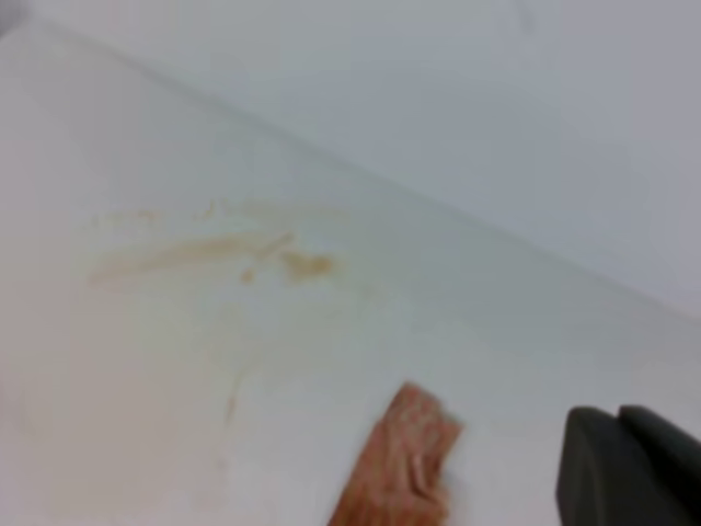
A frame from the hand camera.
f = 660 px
Q1. How far from the camera would you say the stains at x=220, y=255 is? Use a full sentence.
A1. The distance between the camera and the stains at x=220, y=255 comes out to 22.5 in.

Q2. How far from the camera would you say the rag at x=400, y=466 is? Use a full sentence.
A2. The distance between the camera and the rag at x=400, y=466 comes out to 18.2 in.

Q3. How far from the camera would you say the spot at x=359, y=510 is? Use a full sentence.
A3. The distance between the camera and the spot at x=359, y=510 comes out to 17.7 in.

Q4. How far from the camera would you say the spot at x=437, y=44 is? Use a full sentence.
A4. The distance between the camera and the spot at x=437, y=44 comes out to 20.2 in.

Q5. How far from the camera would you say the spot at x=95, y=121 is? Use a full sentence.
A5. The distance between the camera and the spot at x=95, y=121 comes out to 25.4 in.

Q6. How far from the camera would you say the spot at x=267, y=477 is? Use a full sentence.
A6. The distance between the camera and the spot at x=267, y=477 comes out to 18.4 in.

Q7. Can you see whether the spot at x=565, y=191 or the spot at x=59, y=56 is farther from the camera? Use a full sentence.
A7. Between the spot at x=565, y=191 and the spot at x=59, y=56, the one lying at greater depth is the spot at x=59, y=56.

